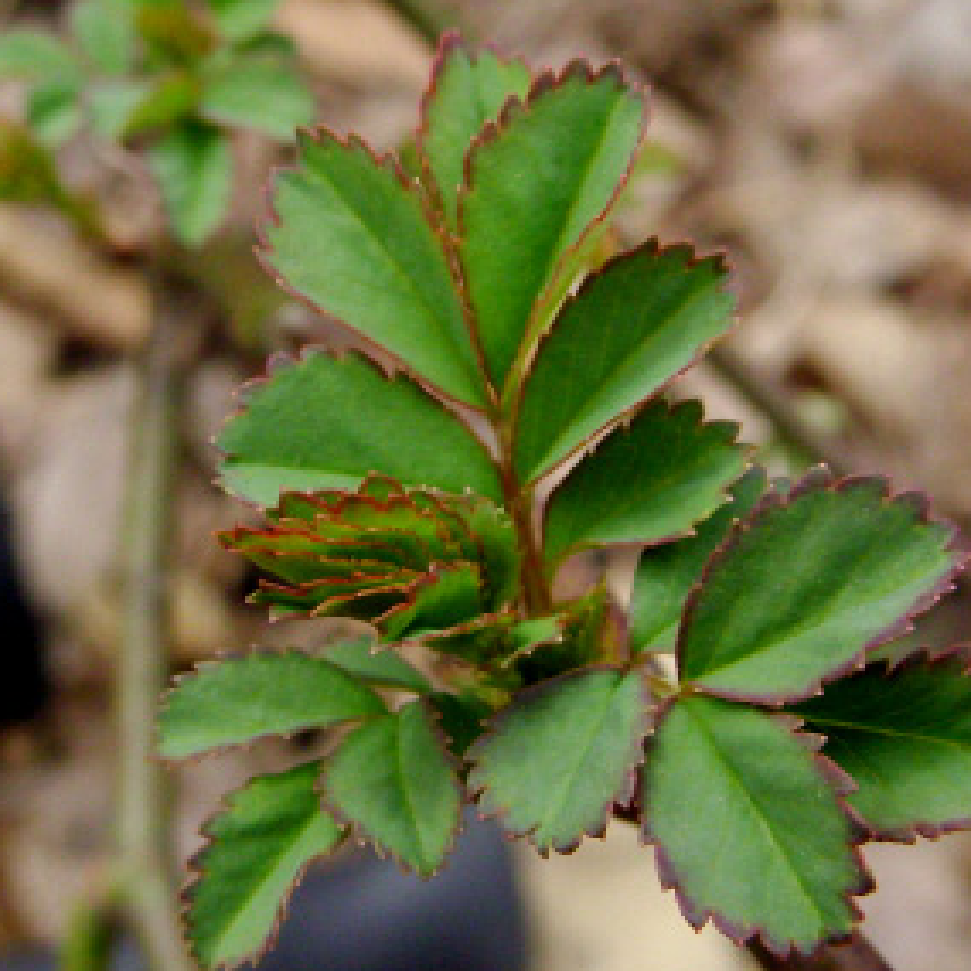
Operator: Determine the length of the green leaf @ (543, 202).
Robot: approximately 20 mm
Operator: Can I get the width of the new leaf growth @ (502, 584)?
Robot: approximately 43 mm
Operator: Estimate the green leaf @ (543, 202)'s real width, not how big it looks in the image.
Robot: approximately 9 mm
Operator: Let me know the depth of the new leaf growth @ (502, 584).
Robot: approximately 145 mm
